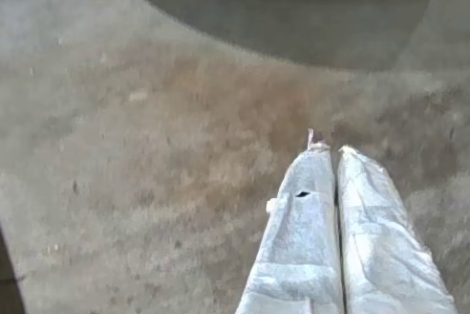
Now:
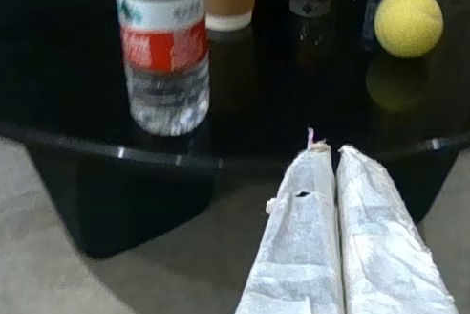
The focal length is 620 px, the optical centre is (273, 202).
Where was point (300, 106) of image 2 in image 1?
out of view
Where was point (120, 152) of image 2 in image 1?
out of view
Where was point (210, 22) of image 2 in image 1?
out of view
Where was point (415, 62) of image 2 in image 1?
out of view
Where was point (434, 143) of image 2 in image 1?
out of view
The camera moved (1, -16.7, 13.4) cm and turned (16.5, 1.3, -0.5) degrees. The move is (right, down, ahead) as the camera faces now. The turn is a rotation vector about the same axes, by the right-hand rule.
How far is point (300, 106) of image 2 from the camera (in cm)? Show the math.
Same point in image 1: out of view, so can't triangulate
Depth by eye ~ 55.1 cm
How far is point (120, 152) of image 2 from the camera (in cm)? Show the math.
Same point in image 1: out of view, so can't triangulate
Depth by eye ~ 49.3 cm
